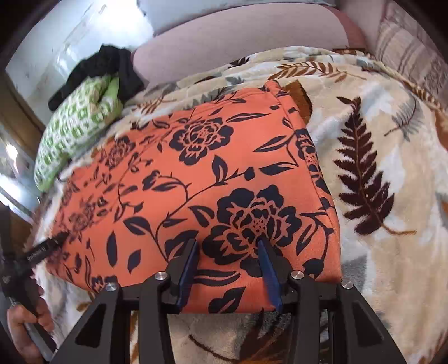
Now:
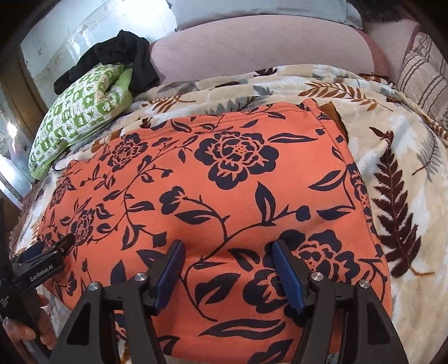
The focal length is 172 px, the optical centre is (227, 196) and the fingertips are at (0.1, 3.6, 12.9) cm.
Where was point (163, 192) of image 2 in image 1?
[145, 176]
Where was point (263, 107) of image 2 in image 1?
[228, 95]
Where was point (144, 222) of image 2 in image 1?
[129, 200]
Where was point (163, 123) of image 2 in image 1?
[147, 123]
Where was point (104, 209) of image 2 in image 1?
[103, 199]
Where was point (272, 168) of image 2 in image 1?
[226, 143]
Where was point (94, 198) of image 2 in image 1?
[95, 194]
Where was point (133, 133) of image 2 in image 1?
[123, 136]
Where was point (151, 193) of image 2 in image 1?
[137, 179]
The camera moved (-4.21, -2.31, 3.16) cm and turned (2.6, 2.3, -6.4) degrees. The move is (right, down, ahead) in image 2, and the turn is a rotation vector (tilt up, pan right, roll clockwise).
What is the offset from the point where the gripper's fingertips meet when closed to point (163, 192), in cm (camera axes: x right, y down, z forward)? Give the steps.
Same point in image 1: (145, 176)
Lens distortion: too large to triangulate
Depth ~ 15.3 cm
Right of the camera ~ -5.9 cm
Down from the camera ~ -0.4 cm
Offset = (right, down, depth) - fingertips = (-5.9, -0.4, 15.3) - (0.1, 3.6, 12.9) = (-6.0, -4.0, 2.4) cm
Between the fingers? no
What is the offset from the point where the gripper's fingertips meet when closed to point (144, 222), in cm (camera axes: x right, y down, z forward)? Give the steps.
Same point in image 1: (129, 200)
Lens distortion: too large to triangulate
Depth ~ 13.6 cm
Right of the camera ~ -7.2 cm
Down from the camera ~ 2.2 cm
Offset = (right, down, depth) - fingertips = (-7.2, 2.2, 13.6) - (0.1, 3.6, 12.9) = (-7.3, -1.4, 0.7) cm
Between the fingers? no
